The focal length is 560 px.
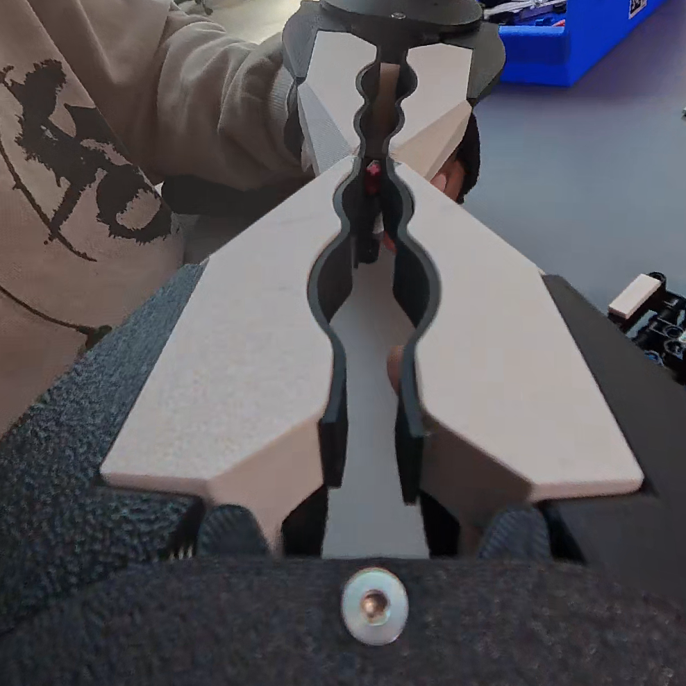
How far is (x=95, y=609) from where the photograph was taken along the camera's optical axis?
5.8 centimetres

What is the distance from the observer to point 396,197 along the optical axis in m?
0.118

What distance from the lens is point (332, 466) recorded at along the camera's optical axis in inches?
3.15

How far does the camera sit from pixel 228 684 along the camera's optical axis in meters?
0.053

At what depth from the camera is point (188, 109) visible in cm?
36.0

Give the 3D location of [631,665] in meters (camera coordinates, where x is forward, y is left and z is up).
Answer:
(0.052, -0.024, -0.025)

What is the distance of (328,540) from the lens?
8.62 inches

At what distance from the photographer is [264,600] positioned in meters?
0.057

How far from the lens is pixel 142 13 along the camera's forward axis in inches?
14.24

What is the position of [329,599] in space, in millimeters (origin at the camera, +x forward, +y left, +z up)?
(57, 1, -21)

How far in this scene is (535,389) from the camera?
76 mm
